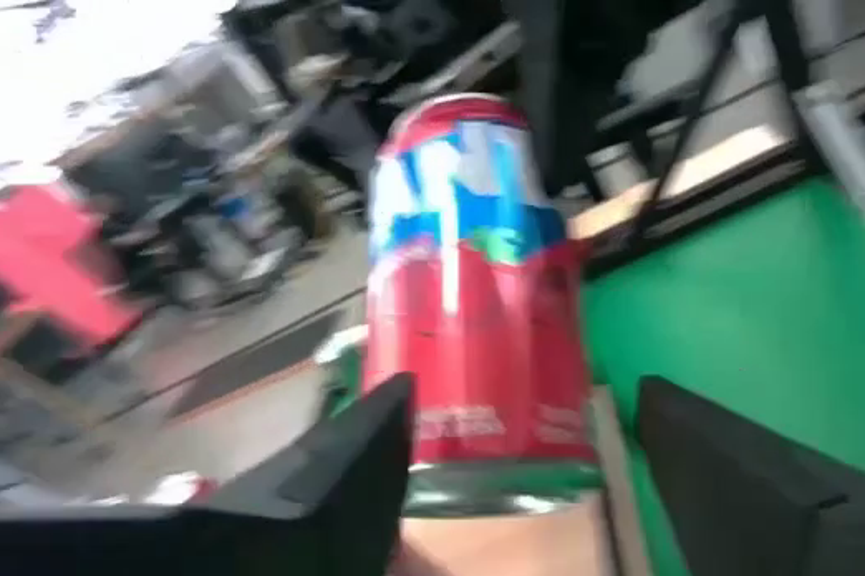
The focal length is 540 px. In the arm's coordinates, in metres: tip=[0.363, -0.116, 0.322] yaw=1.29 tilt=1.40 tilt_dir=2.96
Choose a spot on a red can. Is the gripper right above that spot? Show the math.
Red can: pixel (474, 298)
Going straight down, the gripper lands at: (570, 459)
Error right in the picture ≈ -0.007 m
Error up in the picture ≈ 0.027 m
Picture right, in the arm's axes = (cos(yaw), sin(yaw)) = (cos(1.29), sin(1.29)) = (0.277, 0.961)
Picture up, in the arm's axes = (-sin(yaw), cos(yaw)) = (-0.961, 0.277)
Move = error right × picture right + error up × picture up = -0.007 × (0.277, 0.961) + 0.027 × (-0.961, 0.277) = (-0.028, 0.001) m
Target = tip + move = (0.363, -0.116) + (-0.028, 0.001) = (0.335, -0.115) m
Length of the move = √((-0.028)² + 0.001²) = 0.028 m
Lined up (within 0.02 m)? 0.028 ≥ 0.02, so no
